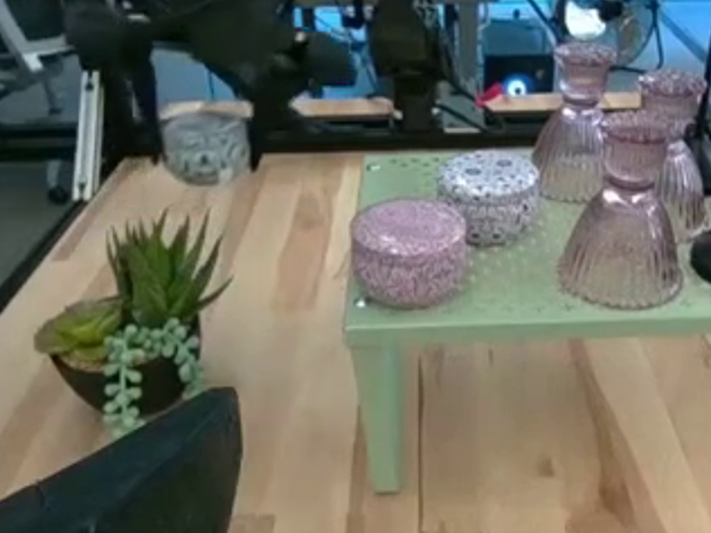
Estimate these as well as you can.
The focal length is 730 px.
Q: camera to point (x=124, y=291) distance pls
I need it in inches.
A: 20.4 in, roughly.
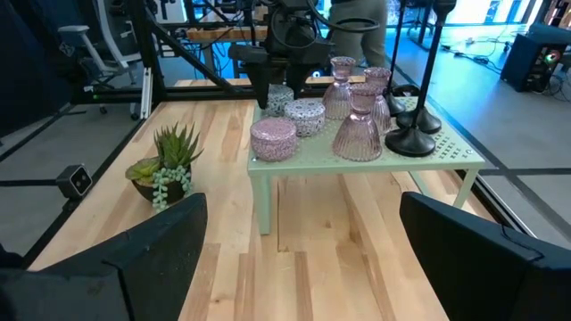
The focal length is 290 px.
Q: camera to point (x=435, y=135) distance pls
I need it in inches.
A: 17.3 in, roughly.
